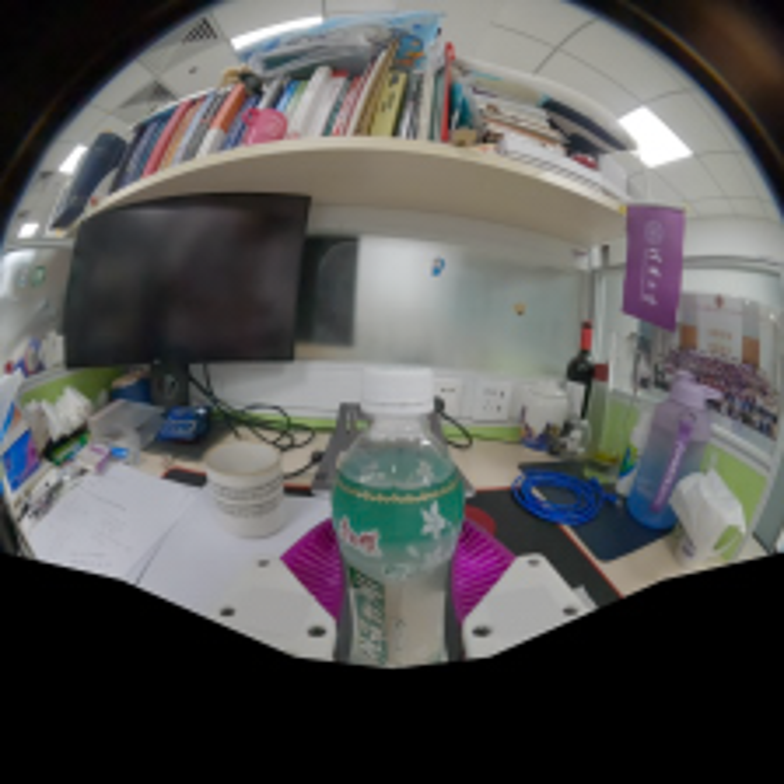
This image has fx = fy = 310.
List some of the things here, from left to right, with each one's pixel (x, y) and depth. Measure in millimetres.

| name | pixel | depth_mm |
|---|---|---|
| black monitor | [215, 278] | 451 |
| white mug | [243, 477] | 259 |
| wine bottle | [582, 369] | 559 |
| blue cable coil | [589, 495] | 394 |

